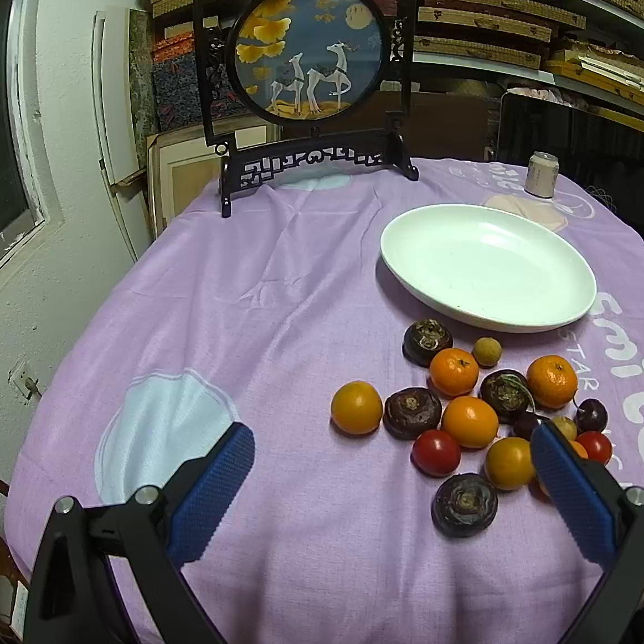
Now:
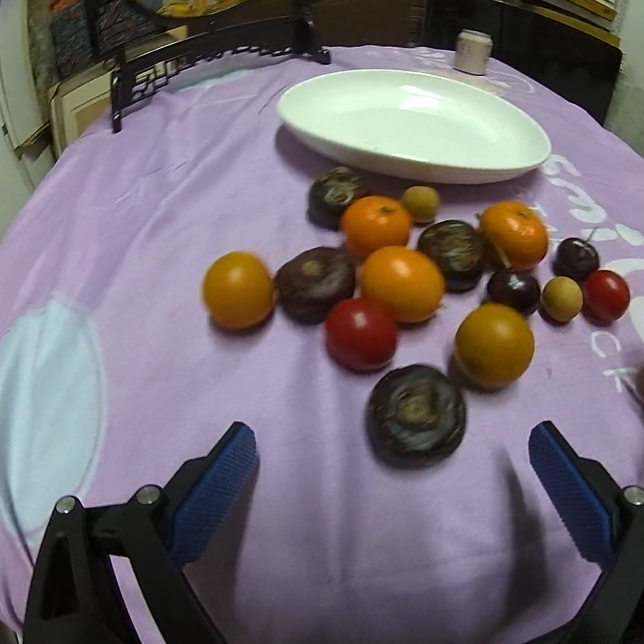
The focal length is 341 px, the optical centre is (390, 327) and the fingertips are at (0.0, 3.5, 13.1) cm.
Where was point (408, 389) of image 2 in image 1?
[463, 488]
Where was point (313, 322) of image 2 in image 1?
[405, 438]
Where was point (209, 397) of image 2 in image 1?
[326, 476]
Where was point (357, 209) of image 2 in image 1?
[442, 358]
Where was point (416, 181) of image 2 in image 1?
[486, 331]
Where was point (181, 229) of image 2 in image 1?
[304, 347]
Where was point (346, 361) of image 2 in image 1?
[426, 469]
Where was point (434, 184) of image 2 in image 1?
[499, 333]
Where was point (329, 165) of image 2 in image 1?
[421, 308]
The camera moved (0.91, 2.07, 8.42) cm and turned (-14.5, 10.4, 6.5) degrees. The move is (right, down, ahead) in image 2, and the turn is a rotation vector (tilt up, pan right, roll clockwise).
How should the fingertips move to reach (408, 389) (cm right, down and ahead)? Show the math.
Match in image 1: (463, 488)
Lens distortion: too large to triangulate
Estimated depth ≈ 12.8 cm
Right of the camera = (x - centre x) · depth / focal length = (408 - 390) · 12.8 / 341 = 0.7 cm
Down from the camera = (y - centre y) · depth / focal length = (389 - 327) · 12.8 / 341 = 2.3 cm
Offset = (right, down, depth) - fingertips = (0.7, 2.3, 12.8) - (0.0, 3.5, 13.1) = (0.7, -1.2, -0.3) cm
Between the fingers? maybe
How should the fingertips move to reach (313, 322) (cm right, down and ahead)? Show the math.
Match in image 1: (405, 438)
Lens distortion: too large to triangulate
Estimated depth ≈ 16.1 cm
Right of the camera = (x - centre x) · depth / focal length = (313 - 390) · 16.1 / 341 = -3.6 cm
Down from the camera = (y - centre y) · depth / focal length = (322 - 327) · 16.1 / 341 = -0.2 cm
Offset = (right, down, depth) - fingertips = (-3.6, -0.2, 16.1) - (0.0, 3.5, 13.1) = (-3.6, -3.7, 3.0) cm
Between the fingers? no
